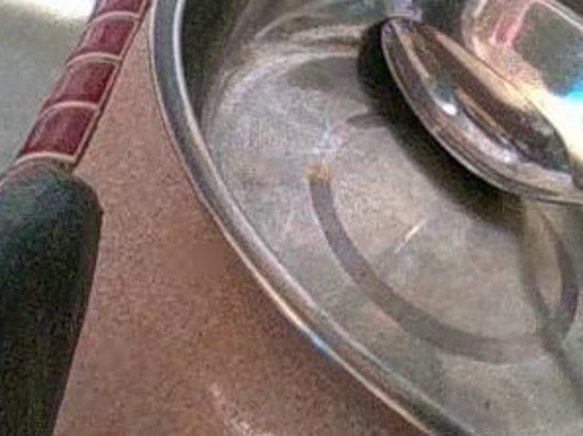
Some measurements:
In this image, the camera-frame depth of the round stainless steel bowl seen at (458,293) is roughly 18.0 centimeters.
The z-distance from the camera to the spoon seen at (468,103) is 20.7 centimeters.
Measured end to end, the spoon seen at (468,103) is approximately 6.7 centimeters.
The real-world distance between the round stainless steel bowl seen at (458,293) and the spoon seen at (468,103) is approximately 5.4 centimeters.
